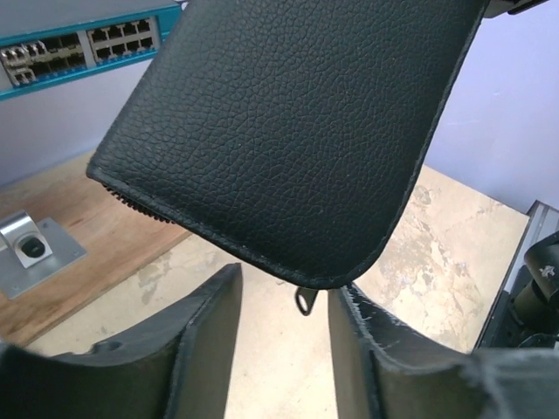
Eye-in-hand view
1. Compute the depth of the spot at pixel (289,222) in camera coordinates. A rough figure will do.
It's 4 inches away.
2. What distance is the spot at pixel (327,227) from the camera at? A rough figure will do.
Approximately 4 inches.
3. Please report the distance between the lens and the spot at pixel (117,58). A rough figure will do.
The depth is 13 inches.
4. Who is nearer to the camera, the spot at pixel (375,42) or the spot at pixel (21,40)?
I'd say the spot at pixel (375,42).
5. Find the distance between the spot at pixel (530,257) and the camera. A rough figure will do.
That's 18 inches.
